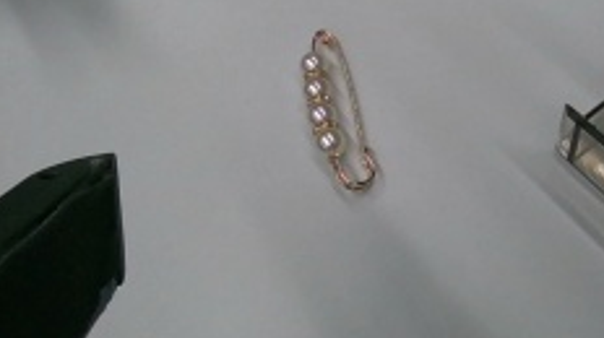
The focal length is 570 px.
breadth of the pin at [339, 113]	0.021 m
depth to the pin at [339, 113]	0.225 m
